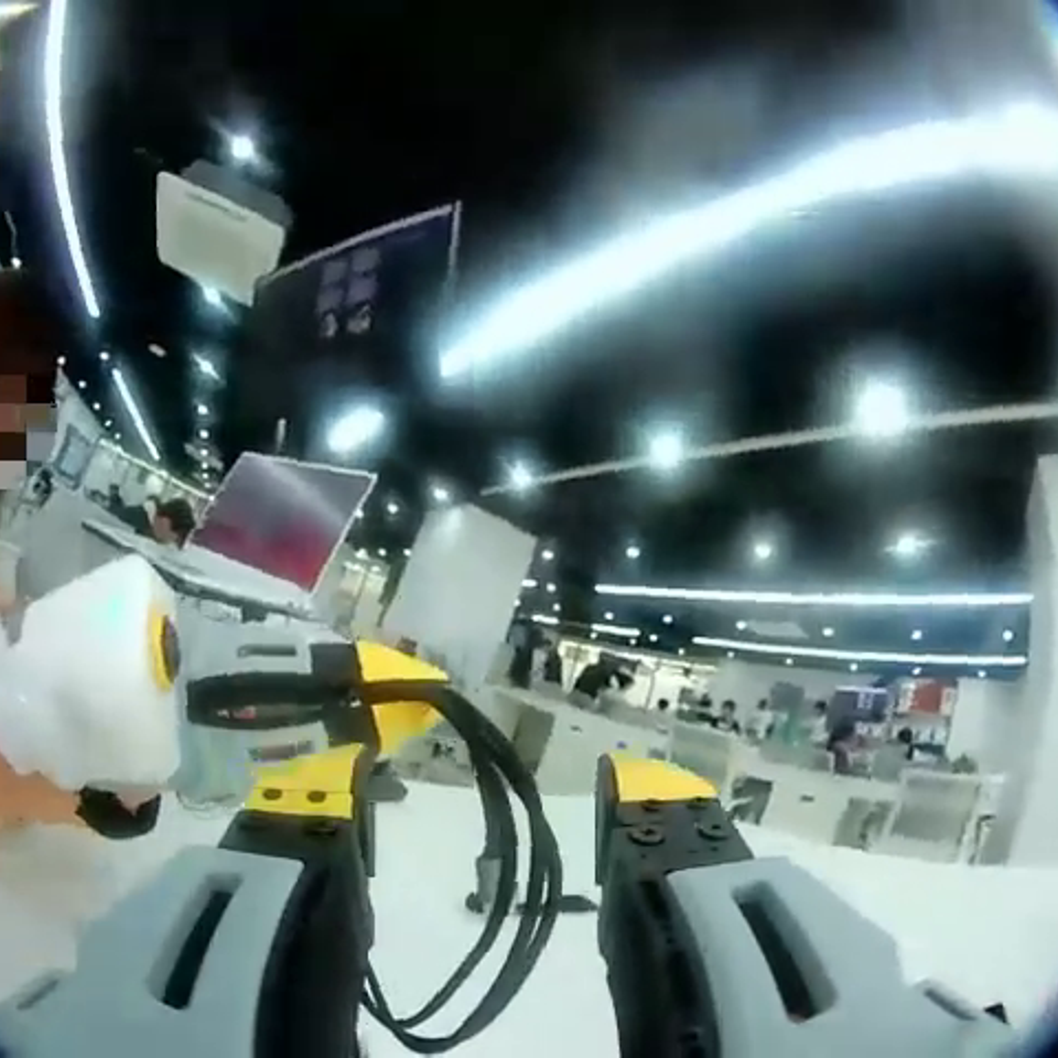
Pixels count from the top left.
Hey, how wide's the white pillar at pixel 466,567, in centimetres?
Maybe 119.5cm.
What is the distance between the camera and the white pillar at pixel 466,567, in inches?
Depth: 190.1in.
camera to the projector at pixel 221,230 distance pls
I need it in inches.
Looks like 71.9in.
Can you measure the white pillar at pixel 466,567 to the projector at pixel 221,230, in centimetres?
My estimate is 381.9cm.
